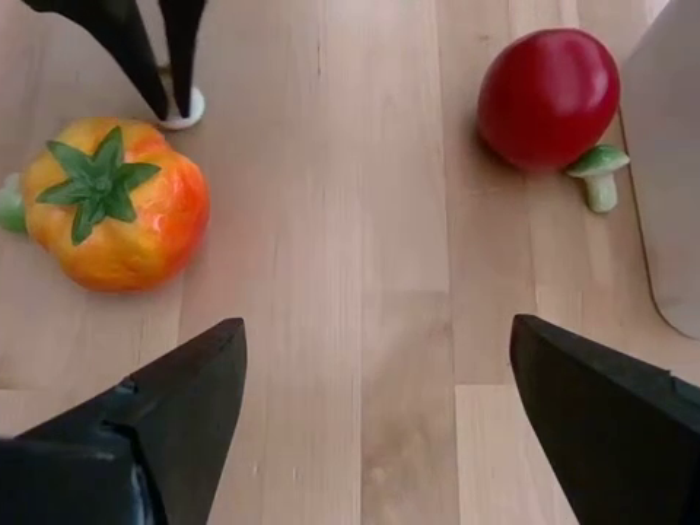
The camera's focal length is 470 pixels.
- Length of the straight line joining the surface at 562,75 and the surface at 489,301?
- 0.117 m
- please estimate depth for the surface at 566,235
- 0.276 m
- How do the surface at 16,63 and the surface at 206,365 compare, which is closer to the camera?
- The surface at 206,365
